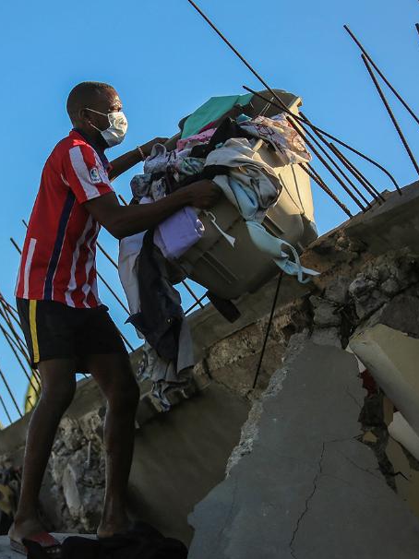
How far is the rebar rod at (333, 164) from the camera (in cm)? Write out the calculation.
Edges: (295, 116), (378, 202)
Actual size ≈ 45.4 cm
Size in pixels = √((378 − 295)² + (202 − 116)²) = 120 px
Focal length ≈ 1050 px
Depth = focal length × actual size ÷ size in pixels = 1050 × 45.4 ÷ 120 = 397.2 cm
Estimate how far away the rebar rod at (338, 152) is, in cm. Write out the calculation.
Edges: (339, 141), (382, 201)
Actual size ≈ 27.6 cm
Size in pixels = √((382 − 339)² + (201 − 141)²) = 74 px
Depth = focal length × actual size ÷ size in pixels = 1050 × 27.6 ÷ 74 = 391.6 cm
